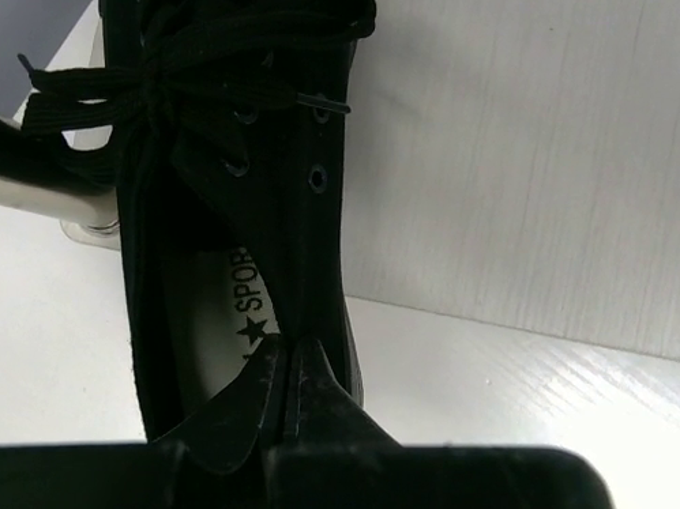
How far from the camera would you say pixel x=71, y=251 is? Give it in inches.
10.9 in
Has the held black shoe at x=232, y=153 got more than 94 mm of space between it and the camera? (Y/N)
Y
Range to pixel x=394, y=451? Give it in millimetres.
33 mm
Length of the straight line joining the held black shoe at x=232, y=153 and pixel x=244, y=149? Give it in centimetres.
0.4 cm
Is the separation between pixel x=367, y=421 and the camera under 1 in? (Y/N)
N
